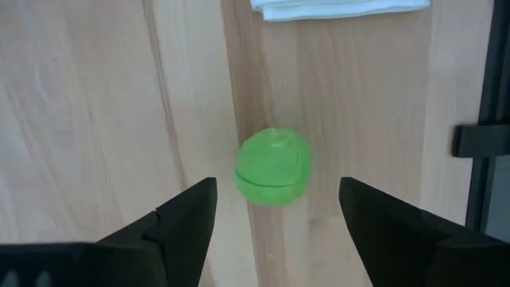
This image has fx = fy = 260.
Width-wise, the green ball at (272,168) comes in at four centimetres.
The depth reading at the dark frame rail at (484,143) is nineteen centimetres.
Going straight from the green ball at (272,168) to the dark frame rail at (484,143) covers sixteen centimetres.
